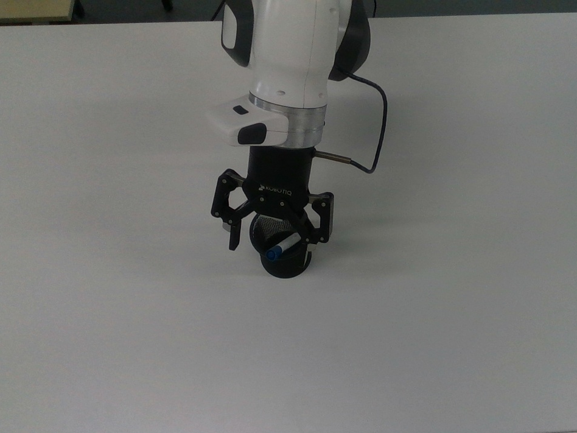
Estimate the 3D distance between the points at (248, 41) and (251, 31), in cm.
1.1
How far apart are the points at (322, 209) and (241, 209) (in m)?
0.10
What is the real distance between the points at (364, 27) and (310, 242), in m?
0.27
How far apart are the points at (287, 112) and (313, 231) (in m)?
0.17
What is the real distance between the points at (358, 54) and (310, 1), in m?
0.14
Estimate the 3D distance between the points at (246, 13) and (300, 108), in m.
0.12
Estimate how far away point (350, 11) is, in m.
0.66
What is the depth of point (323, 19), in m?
0.55
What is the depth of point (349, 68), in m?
0.69
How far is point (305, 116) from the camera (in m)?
0.59
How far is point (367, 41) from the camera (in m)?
0.68
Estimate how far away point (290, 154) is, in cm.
61.0
